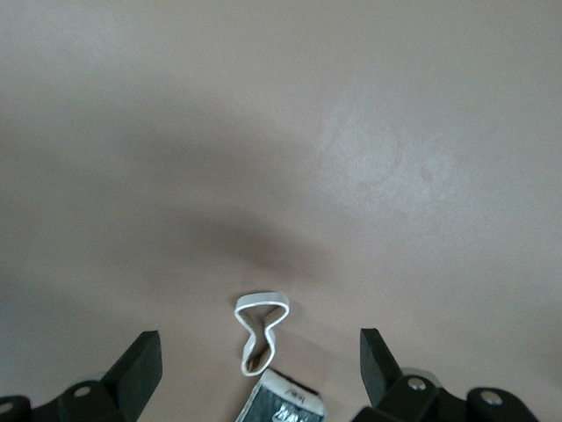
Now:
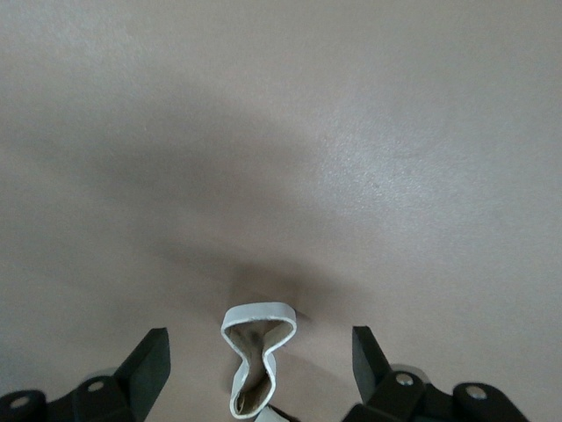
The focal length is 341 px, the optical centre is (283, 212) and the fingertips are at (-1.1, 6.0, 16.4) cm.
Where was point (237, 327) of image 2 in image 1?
[246, 310]
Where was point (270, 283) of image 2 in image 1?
[269, 270]
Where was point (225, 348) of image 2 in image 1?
[237, 325]
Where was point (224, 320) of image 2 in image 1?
[236, 305]
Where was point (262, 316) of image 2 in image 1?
[264, 302]
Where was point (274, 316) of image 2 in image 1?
[272, 301]
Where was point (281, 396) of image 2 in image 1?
[278, 359]
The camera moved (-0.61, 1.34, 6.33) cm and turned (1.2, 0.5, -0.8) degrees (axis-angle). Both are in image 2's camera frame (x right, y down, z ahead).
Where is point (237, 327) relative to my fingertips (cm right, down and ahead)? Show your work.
Same point in image 1: (246, 310)
Lens distortion: small, but the parallax is too slight for a reliable depth
Depth ≈ 17.9 cm
Right of the camera = (x - centre x) * depth / focal length = (237 - 283) * 17.9 / 341 = -2.4 cm
Down from the camera = (y - centre y) * depth / focal length = (327 - 212) * 17.9 / 341 = 6.0 cm
From the fingertips = (right, down, depth) - fingertips = (-2.4, 6.0, 17.9) - (-1.1, 6.0, 16.4) = (-1.3, 0.0, 1.5) cm
If I closed now, would that point be between the fingertips? no
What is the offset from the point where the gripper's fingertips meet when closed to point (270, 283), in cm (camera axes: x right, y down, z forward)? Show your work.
Same point in image 1: (269, 270)
Lens distortion: small
With the camera's turn undone = (269, 270) rotated by (-1.2, -0.5, 0.8) degrees = (265, 277)
Shift in y = 277 - 283 = -6 px, too small to triangulate
Depth ≈ 17.6 cm
Right of the camera = (x - centre x) * depth / focal length = (270 - 283) * 17.6 / 341 = -0.7 cm
Down from the camera = (y - centre y) * depth / focal length = (283 - 212) * 17.6 / 341 = 3.7 cm
From the fingertips = (right, down, depth) - fingertips = (-0.7, 3.7, 17.6) - (-1.1, 6.0, 16.4) = (0.4, -2.3, 1.2) cm
If I closed now, would that point be between the fingertips? no
